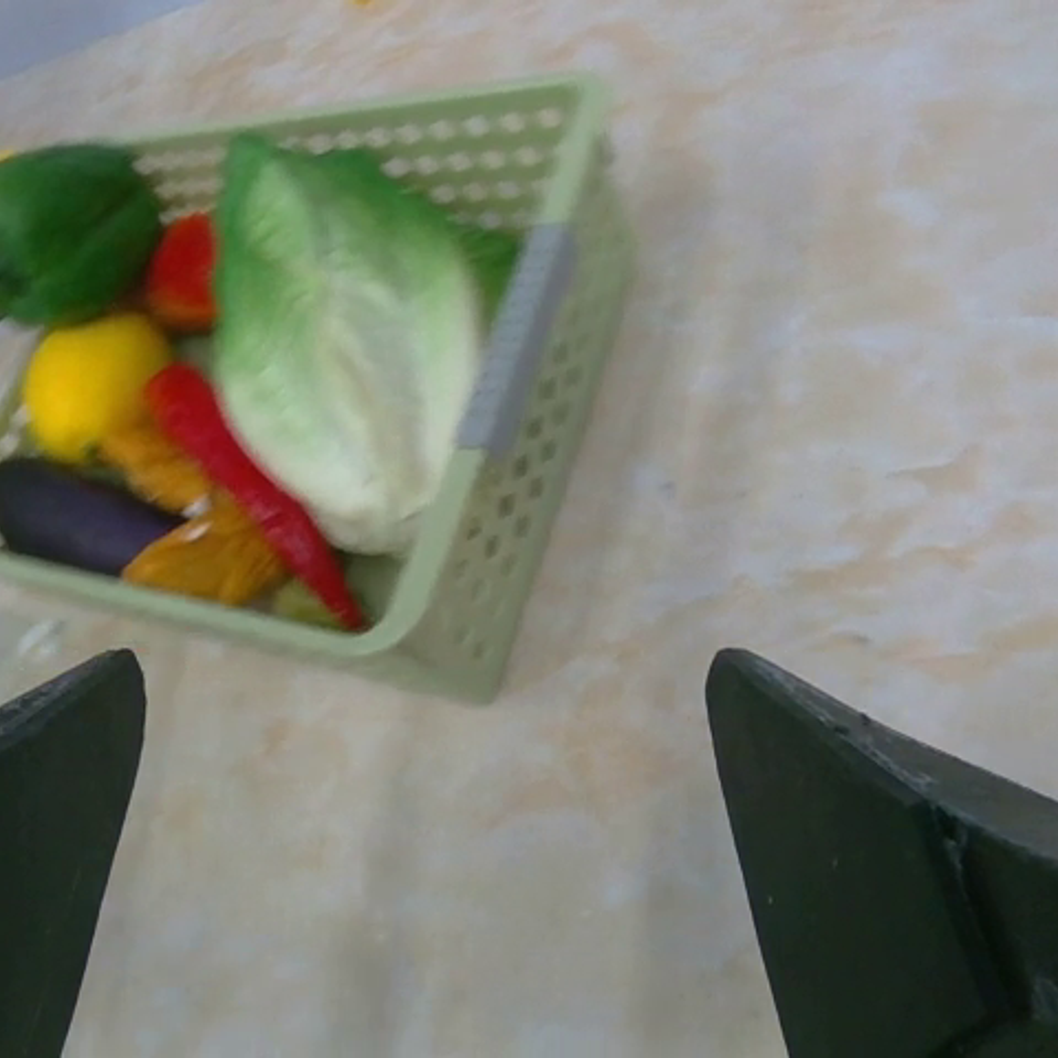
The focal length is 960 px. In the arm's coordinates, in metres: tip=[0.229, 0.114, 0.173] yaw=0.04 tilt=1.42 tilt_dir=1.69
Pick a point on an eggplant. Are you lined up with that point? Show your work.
Eggplant: at (76, 523)
Going straight down, the gripper lands at: (676, 863)
Error right in the image ≈ -0.216 m
Error up in the image ≈ 0.143 m
Image right, in the arm's axes = (cos(yaw), sin(yaw)) = (cos(0.04), sin(0.04)) = (0.999, 0.040)
Image up, in the arm's axes = (-sin(yaw), cos(yaw)) = (-0.040, 0.999)
Move = error right · image right + error up · image up = -0.216 · (0.999, 0.040) + 0.143 · (-0.040, 0.999) = (-0.222, 0.134) m
Target = tip + move = (0.229, 0.114) + (-0.222, 0.134) = (0.007, 0.248) m
Length of the move = √((-0.222)² + 0.134²) = 0.259 m
Lined up (within 0.02 m)? 0.259 ≥ 0.02, so no
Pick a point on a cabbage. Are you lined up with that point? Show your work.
Cabbage: at (362, 281)
Going straight down, the gripper lands at: (676, 863)
Error right in the image ≈ -0.059 m
Error up in the image ≈ 0.171 m
Image right, in the arm's axes = (cos(yaw), sin(yaw)) = (cos(0.04), sin(0.04)) = (0.999, 0.040)
Image up, in the arm's axes = (-sin(yaw), cos(yaw)) = (-0.040, 0.999)
Move = error right · image right + error up · image up = -0.059 · (0.999, 0.040) + 0.171 · (-0.040, 0.999) = (-0.066, 0.168) m
Target = tip + move = (0.229, 0.114) + (-0.066, 0.168) = (0.163, 0.282) m
Length of the move = √((-0.066)² + 0.168²) = 0.180 m
Lined up (within 0.02 m)? 0.180 ≥ 0.02, so no
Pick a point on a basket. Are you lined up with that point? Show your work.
Basket: at (499, 148)
Going straight down, the gripper lands at: (676, 863)
Error right in the image ≈ -0.020 m
Error up in the image ≈ 0.247 m
Image right, in the arm's axes = (cos(yaw), sin(yaw)) = (cos(0.04), sin(0.04)) = (0.999, 0.040)
Image up, in the arm's axes = (-sin(yaw), cos(yaw)) = (-0.040, 0.999)
Move = error right · image right + error up · image up = -0.020 · (0.999, 0.040) + 0.247 · (-0.040, 0.999) = (-0.030, 0.246) m
Target = tip + move = (0.229, 0.114) + (-0.030, 0.246) = (0.199, 0.360) m
Length of the move = √((-0.030)² + 0.246²) = 0.248 m
Lined up (within 0.02 m)? 0.248 ≥ 0.02, so no
